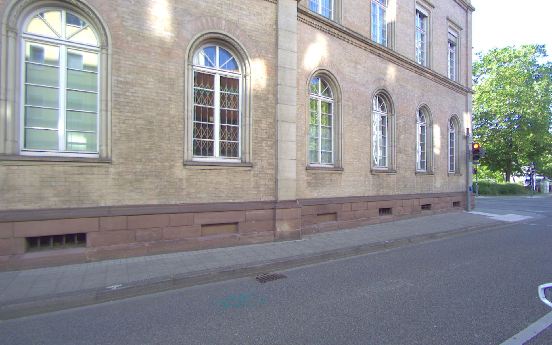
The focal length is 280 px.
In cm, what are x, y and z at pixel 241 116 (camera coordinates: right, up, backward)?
(-87, 133, -667)

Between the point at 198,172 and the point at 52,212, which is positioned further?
the point at 198,172

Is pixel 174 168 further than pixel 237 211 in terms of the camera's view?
No

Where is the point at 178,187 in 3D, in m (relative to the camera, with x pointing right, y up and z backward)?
(-2.08, -0.27, -5.91)

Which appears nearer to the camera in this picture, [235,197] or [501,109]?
[235,197]

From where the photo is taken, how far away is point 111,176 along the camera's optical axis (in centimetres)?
532

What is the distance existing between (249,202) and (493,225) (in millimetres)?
9029

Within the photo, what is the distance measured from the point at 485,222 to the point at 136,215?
36.6 ft

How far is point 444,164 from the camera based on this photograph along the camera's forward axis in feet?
43.4

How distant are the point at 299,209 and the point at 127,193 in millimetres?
4137

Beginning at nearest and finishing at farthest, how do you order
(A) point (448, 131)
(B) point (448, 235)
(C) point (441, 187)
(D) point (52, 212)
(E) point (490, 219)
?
(D) point (52, 212)
(B) point (448, 235)
(E) point (490, 219)
(C) point (441, 187)
(A) point (448, 131)

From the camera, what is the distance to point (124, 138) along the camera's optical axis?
544 cm

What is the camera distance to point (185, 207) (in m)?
5.92

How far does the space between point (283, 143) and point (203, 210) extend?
249 cm

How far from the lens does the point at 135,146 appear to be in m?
5.49

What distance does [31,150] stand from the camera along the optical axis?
4950 mm

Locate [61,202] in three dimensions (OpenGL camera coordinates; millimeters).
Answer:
(-3809, -474, -4967)

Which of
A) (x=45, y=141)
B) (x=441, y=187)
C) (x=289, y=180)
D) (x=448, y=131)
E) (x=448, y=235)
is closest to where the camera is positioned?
(x=45, y=141)

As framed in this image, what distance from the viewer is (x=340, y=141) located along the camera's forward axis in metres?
8.76

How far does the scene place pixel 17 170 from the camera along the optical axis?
4691 millimetres

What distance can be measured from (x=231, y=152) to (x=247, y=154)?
1.39 metres

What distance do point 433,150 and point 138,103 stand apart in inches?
471

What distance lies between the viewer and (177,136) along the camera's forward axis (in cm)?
592
